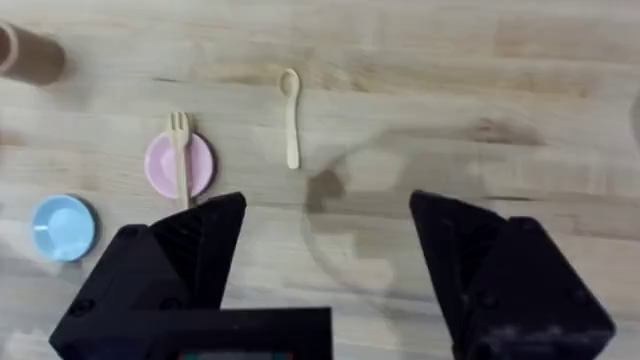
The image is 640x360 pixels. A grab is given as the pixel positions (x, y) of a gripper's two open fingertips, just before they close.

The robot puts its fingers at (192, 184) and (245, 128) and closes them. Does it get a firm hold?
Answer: No

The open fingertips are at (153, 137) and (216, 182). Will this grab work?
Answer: Yes

